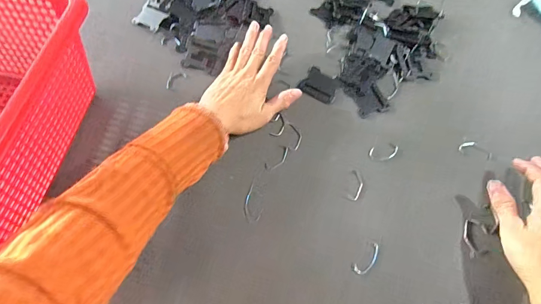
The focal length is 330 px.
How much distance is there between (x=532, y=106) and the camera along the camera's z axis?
463 mm

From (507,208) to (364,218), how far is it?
14.5 centimetres

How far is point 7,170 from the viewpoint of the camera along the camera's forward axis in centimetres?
27.2

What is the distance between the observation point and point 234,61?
17.11 inches

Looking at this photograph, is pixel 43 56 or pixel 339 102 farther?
pixel 339 102

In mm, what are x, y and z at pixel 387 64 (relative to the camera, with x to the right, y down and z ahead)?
(163, -121, 466)

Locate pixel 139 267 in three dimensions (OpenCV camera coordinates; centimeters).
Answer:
(-12.6, 11.2, 32.2)

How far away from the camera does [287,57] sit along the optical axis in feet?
1.547

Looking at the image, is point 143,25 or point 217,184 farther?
point 143,25

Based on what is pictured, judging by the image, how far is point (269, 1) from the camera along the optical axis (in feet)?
1.704

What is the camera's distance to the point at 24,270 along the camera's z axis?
20.3 centimetres

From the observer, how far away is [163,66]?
1.460ft

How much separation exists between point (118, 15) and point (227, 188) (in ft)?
1.054

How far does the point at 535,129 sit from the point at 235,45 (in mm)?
419

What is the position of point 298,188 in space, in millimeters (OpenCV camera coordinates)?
(32, 42, 378)

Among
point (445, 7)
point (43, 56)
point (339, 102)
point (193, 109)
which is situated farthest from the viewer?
point (445, 7)

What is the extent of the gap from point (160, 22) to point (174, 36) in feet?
0.099

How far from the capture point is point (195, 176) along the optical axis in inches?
13.44

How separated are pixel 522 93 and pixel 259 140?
38.0 cm

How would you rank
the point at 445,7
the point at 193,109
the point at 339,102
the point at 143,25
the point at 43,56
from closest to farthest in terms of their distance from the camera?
the point at 43,56
the point at 193,109
the point at 339,102
the point at 143,25
the point at 445,7

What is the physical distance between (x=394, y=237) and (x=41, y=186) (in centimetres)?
36.7

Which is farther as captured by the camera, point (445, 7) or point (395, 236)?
point (445, 7)

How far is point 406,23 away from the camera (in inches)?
19.90
